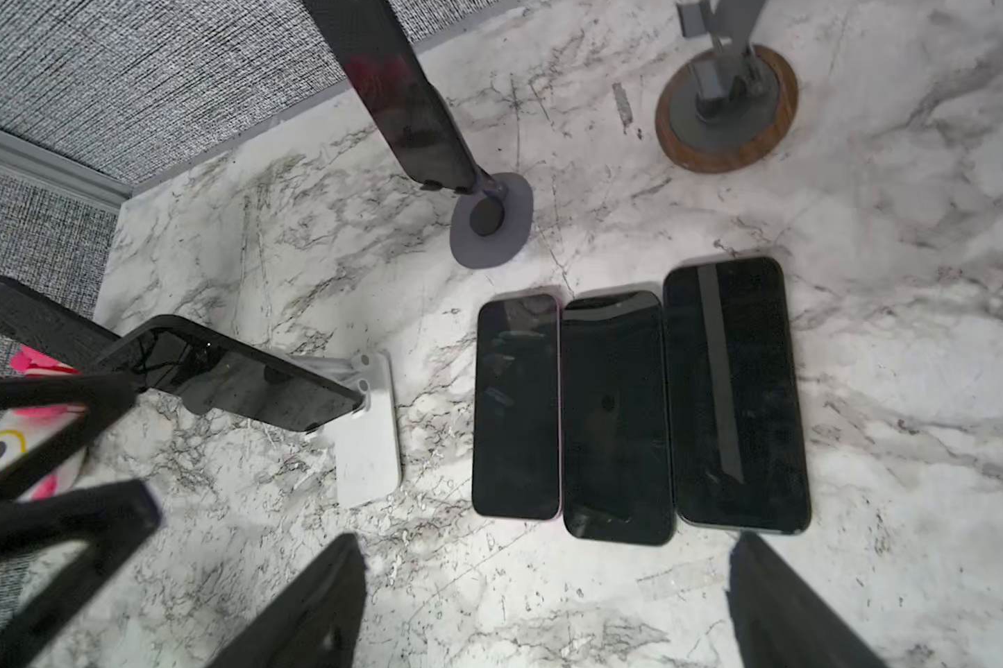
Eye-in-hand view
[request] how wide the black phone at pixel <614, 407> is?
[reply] Around 0.068 metres across.
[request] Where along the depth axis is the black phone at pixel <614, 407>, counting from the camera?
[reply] The depth is 0.301 metres.
